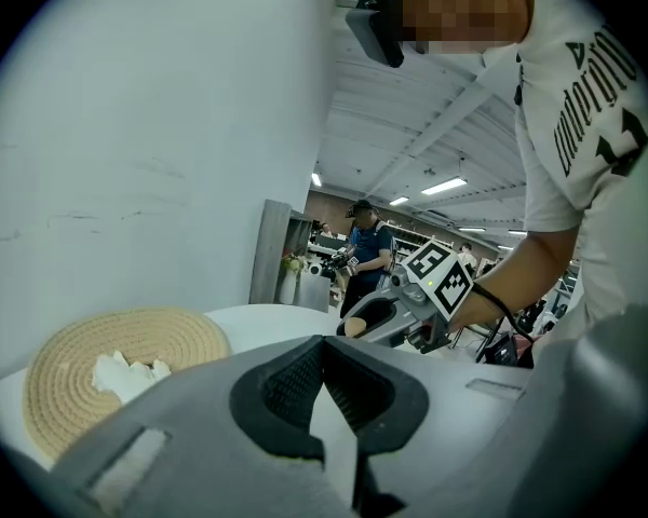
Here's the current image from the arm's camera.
(1) Quick one: depth of the spot at (429,234) in inches?
Solution: 179.1 inches
(2) Quick one: depth of the spot at (244,152) in inches?
Solution: 18.6 inches
(3) Quick one: depth of the spot at (385,120) in inches?
Solution: 72.4 inches
(4) Quick one: depth of the spot at (262,228) in inches?
Solution: 30.6 inches
(5) Quick one: depth of the spot at (326,166) in inches?
Solution: 155.6 inches
(6) Quick one: depth of the spot at (248,321) in inches?
Solution: 12.7 inches
(7) I want to know how far the spot at (169,250) is from the camera. Measure in inches.
Solution: 11.5 inches
(8) If I drew a straight line from the spot at (385,120) to the spot at (244,152), how long would it be in inches?
Solution: 94.6 inches
